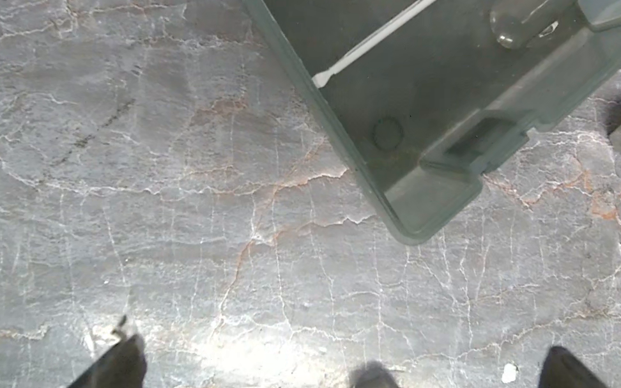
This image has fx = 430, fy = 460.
Is the separation between the organizer box @ 417,112 and the camera under 10 centimetres?
Answer:
No
Which object, the point at 413,254 or the point at 130,50, has more distance to the camera?
Answer:
point at 413,254
I'd like to know which is nearer the camera: the point at 98,259 or the point at 479,365.
Answer:
point at 98,259
how far the point at 98,259 from the organizer box @ 417,112
Report lengths in cm. Round it.
Answer:
15
Distance from camera to the point at 455,28: does it exceed 9 centimetres?
Answer:
Yes
Depth of the point at 350,183 from the viewer in cm? Round it.
Answer:
20
Q: distance between the point at 350,183 and the point at 479,365 in cm? Round it.
Answer:
11
